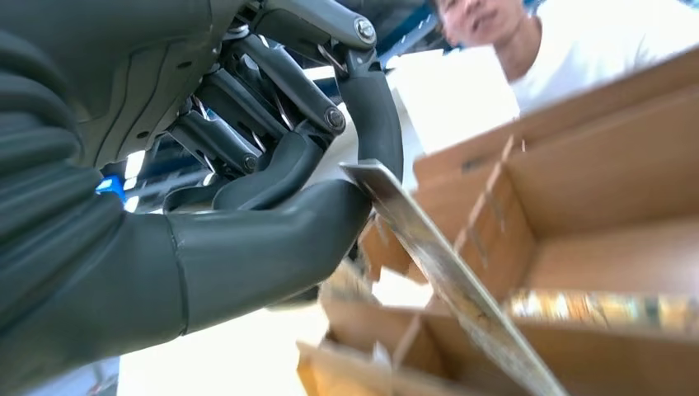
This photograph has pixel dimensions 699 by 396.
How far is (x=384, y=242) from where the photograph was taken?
0.246 m

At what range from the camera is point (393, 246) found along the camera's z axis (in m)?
0.248

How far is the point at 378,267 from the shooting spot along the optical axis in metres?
0.237
